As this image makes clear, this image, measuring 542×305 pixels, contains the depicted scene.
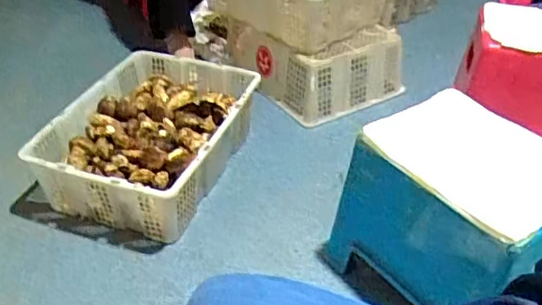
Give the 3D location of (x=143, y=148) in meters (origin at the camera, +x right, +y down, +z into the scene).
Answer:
(-0.265, -0.008, 1.151)

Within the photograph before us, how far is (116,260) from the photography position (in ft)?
3.457

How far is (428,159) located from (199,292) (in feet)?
2.501

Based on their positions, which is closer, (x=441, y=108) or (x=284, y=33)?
(x=441, y=108)

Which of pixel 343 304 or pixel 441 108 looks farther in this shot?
pixel 441 108

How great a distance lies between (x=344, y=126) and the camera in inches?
55.47

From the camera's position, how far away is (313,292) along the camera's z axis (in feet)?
1.412

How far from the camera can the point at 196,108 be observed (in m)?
1.273

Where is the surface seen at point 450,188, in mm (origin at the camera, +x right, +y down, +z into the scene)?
(378, 76, 1167)

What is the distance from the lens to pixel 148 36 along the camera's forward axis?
71.12 inches

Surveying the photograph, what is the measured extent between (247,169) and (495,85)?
0.582 metres

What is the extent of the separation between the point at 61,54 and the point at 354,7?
78.5 cm

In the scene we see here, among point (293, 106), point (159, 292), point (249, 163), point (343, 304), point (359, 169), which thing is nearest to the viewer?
point (343, 304)

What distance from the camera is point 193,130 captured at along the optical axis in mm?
1186

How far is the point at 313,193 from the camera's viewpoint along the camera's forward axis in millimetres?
1232

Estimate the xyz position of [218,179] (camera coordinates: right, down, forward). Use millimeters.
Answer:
(-115, 60, 1221)

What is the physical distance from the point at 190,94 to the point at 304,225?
406 mm

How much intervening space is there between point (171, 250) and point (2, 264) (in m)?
0.311

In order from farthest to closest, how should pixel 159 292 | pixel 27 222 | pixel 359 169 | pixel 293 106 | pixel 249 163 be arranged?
pixel 293 106, pixel 249 163, pixel 27 222, pixel 159 292, pixel 359 169

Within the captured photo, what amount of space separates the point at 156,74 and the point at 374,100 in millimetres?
587

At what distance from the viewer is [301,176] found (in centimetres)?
127.9

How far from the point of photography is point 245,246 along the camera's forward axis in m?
1.102

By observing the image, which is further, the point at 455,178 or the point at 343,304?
the point at 455,178
